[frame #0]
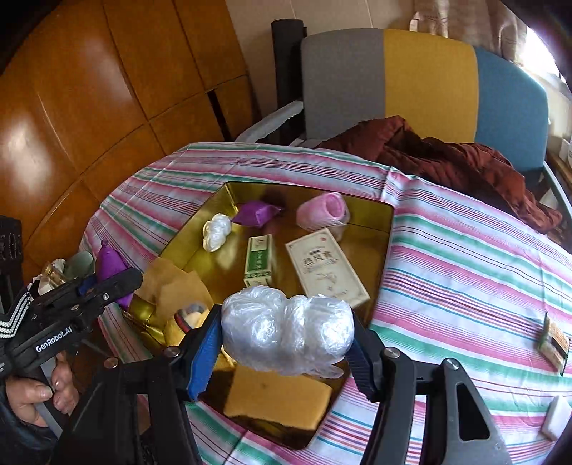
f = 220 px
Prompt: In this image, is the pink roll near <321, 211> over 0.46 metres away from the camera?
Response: no

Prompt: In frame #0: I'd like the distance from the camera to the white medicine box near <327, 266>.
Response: 0.213 metres

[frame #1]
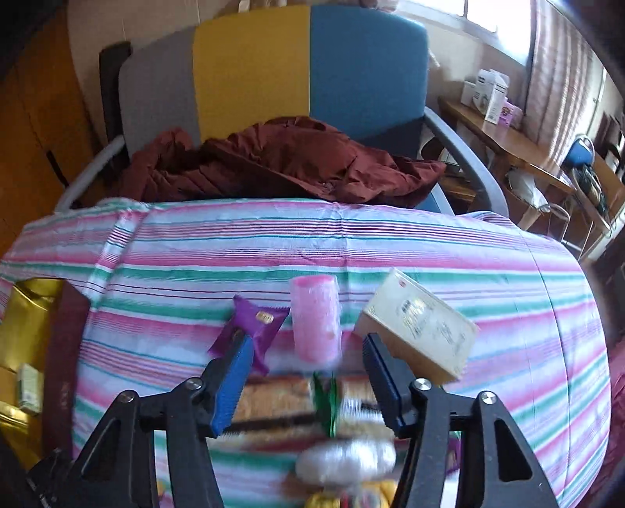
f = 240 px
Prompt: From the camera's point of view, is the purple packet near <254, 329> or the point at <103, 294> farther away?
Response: the point at <103, 294>

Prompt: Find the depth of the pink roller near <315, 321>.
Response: 0.170 metres

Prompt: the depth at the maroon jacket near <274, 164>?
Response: 0.364 metres

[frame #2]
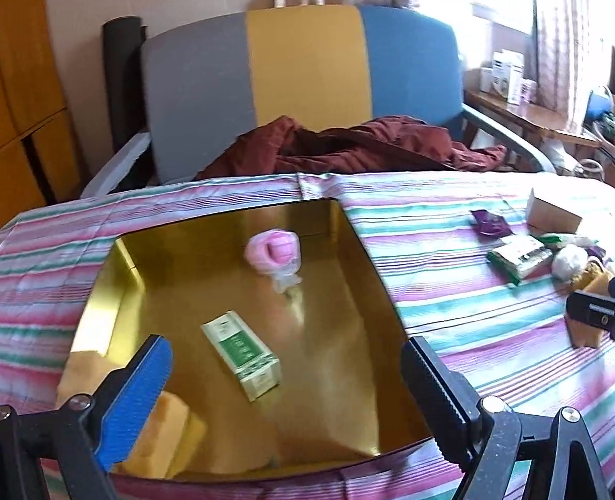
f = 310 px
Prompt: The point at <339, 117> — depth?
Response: 0.949 metres

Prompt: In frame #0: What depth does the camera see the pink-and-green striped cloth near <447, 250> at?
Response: 0.243 metres

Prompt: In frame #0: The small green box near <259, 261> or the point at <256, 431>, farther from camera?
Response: the small green box near <259, 261>

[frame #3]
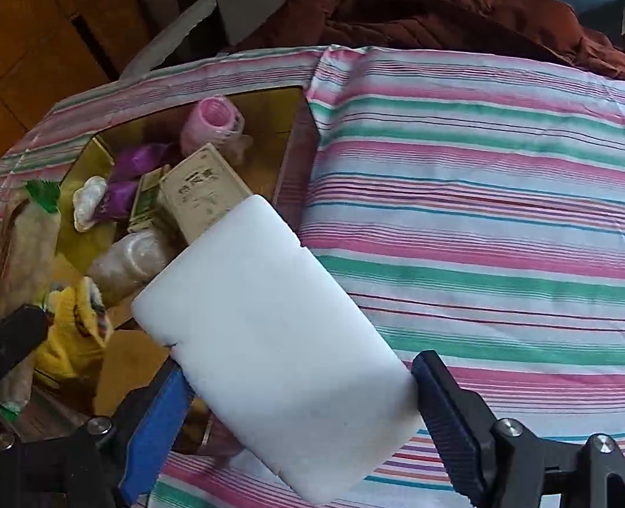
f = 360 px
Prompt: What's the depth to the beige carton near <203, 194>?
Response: 0.235 metres

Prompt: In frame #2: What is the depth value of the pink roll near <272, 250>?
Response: 0.285 metres

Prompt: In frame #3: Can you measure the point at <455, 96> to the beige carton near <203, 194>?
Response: 0.255 metres

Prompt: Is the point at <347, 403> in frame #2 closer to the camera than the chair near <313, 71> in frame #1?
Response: yes

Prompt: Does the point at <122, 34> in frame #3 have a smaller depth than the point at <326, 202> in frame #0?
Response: no

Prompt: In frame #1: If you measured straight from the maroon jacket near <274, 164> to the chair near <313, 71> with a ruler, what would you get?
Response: 0.455 metres

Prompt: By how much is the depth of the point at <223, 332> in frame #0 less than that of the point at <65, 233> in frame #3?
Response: 0.229 metres

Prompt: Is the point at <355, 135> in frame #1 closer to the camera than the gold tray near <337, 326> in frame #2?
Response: no

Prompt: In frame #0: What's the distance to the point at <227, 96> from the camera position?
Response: 1.030 metres

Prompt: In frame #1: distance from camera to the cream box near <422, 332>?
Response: 0.163 metres

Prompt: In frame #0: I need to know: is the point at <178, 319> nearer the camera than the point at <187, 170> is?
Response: yes

